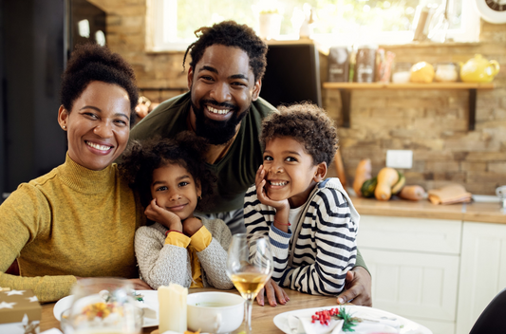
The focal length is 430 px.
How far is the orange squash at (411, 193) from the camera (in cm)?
270.3
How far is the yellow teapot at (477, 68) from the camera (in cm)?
261.9
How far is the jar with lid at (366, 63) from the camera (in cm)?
277.3
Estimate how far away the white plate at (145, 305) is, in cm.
97.1
